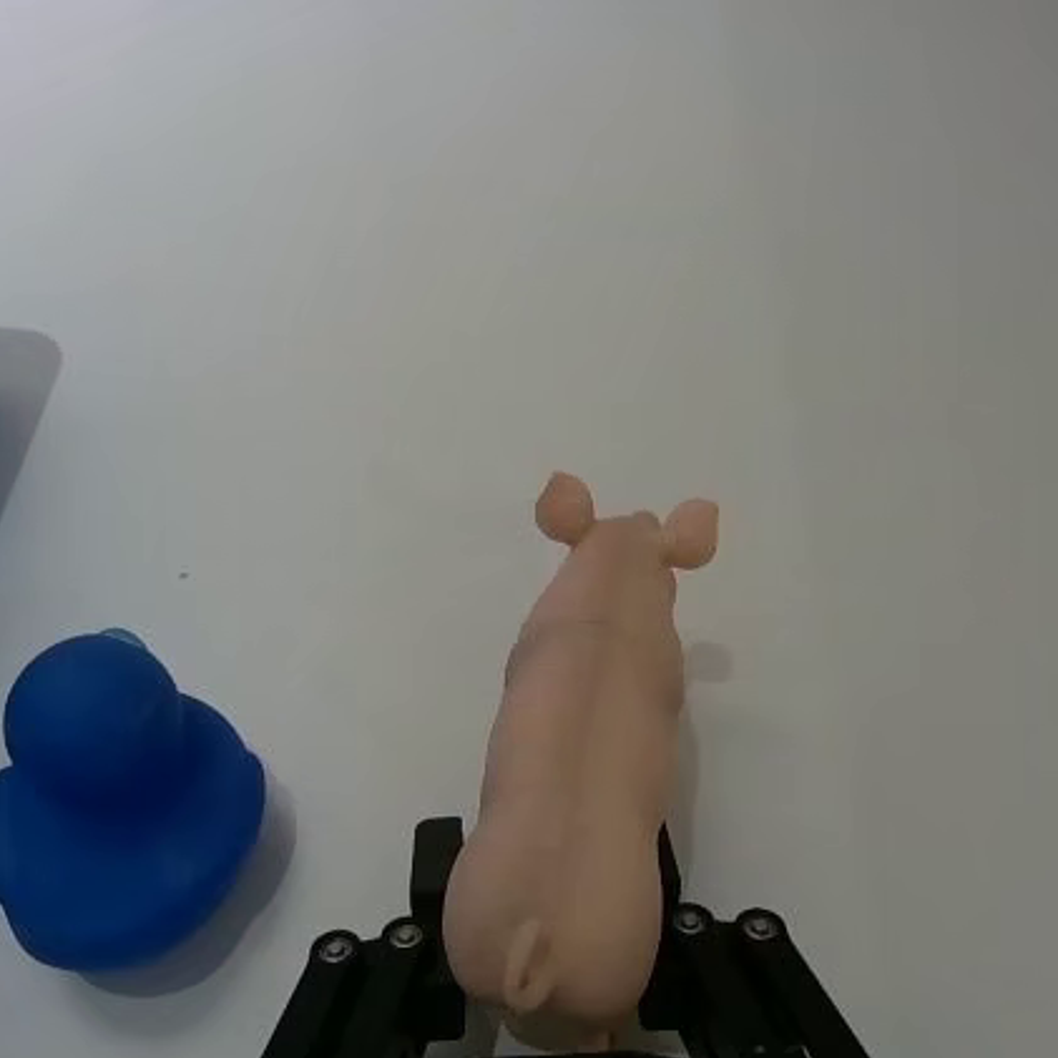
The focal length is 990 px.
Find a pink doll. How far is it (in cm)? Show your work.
Location: (594, 707)
Edges: (488, 745), (676, 782)
Size in pixels = sqrt((676 - 488)**2 + (782 - 745)**2) = 192 px
Actual size ~ 3.0 cm
Depth = focal length * actual size / size in pixels = 990 * 3.0 / 192 = 15.5 cm
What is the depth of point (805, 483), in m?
0.235
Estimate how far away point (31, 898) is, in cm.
15.2
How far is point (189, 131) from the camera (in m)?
0.319
